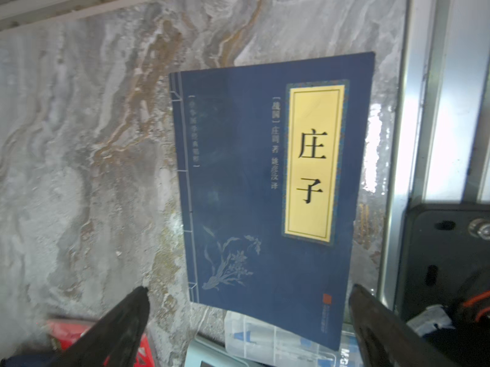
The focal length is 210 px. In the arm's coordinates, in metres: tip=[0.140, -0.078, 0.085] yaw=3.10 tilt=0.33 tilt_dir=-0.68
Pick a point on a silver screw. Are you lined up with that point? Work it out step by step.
Silver screw: pixel (484, 228)
Going straight down, the gripper lands at: (268, 227)
Gap right in the picture ~ 0.132 m
Gap up in the picture ~ 0.013 m
Picture right, in the arm's axes = (cos(yaw), sin(yaw)) = (cos(3.10), sin(3.10)) = (-0.999, 0.042)
Picture up, in the arm's axes = (-sin(yaw), cos(yaw)) = (-0.042, -0.999)
Move = gap right * picture right + gap up * picture up = 0.132 * (-0.999, 0.042) + 0.013 * (-0.042, -0.999) = (-0.132, -0.007) m
Target = tip + move = (0.140, -0.078) + (-0.132, -0.007) = (0.008, -0.085) m
Length of the move = sqrt((-0.132)**2 + (-0.007)**2) = 0.132 m
Lined up (within 0.02 m)? 0.132 >= 0.02, so no
